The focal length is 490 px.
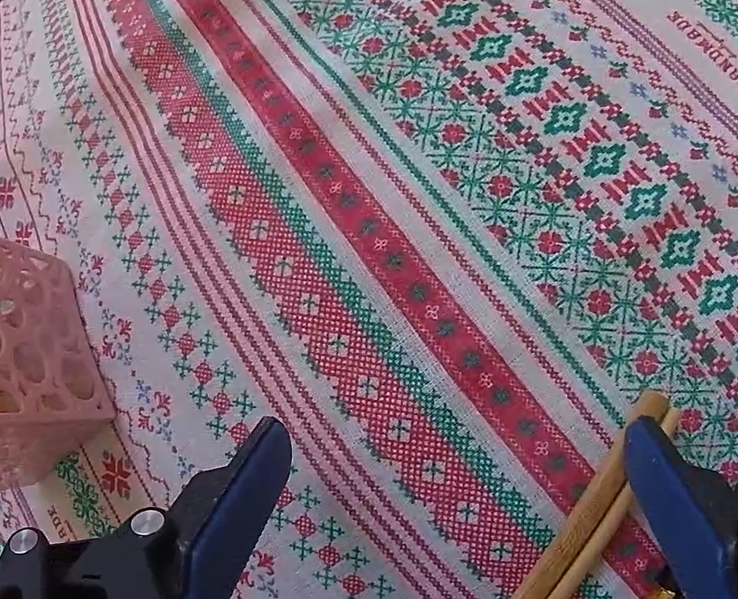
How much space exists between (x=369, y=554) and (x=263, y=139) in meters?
0.13

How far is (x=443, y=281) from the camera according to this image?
0.433 feet

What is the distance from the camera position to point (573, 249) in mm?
124

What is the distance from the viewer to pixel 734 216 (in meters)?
0.12

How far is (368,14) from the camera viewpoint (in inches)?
5.97

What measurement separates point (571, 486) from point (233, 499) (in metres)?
0.09

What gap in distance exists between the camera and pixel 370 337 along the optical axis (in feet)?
0.44

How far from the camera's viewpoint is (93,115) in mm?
172

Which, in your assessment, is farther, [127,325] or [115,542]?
[127,325]

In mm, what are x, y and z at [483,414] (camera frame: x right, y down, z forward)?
(30, 31, 124)

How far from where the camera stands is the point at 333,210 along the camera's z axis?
0.14 m

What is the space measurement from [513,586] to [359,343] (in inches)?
3.22

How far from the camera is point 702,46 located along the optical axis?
0.406 ft

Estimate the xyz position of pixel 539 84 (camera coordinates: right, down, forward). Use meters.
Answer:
(0.051, -0.068, 0.135)

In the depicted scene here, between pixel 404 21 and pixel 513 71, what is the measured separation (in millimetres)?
43

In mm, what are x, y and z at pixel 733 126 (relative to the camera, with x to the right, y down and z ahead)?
(116, -58, 117)

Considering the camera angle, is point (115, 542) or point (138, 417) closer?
point (115, 542)

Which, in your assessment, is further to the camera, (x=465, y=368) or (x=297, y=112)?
(x=297, y=112)

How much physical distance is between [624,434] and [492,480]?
3.8 cm

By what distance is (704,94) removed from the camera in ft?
0.40

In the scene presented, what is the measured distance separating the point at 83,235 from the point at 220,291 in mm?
74
